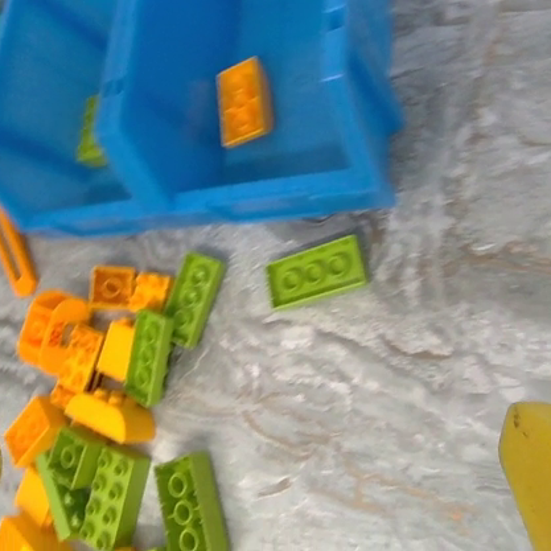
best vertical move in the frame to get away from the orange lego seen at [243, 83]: down
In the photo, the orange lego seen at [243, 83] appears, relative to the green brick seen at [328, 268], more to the left.
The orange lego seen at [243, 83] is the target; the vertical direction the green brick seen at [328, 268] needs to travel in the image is up.
